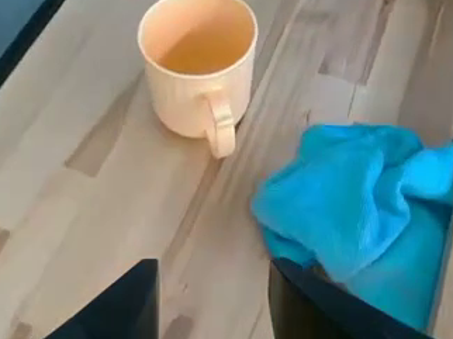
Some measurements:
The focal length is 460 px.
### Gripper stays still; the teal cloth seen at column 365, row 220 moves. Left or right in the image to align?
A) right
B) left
B

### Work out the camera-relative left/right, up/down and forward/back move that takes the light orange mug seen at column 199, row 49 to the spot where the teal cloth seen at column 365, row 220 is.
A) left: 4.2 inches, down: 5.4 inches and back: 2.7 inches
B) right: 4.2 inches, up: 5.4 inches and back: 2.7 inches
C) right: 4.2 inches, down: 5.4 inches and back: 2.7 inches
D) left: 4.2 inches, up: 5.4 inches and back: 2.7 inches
C

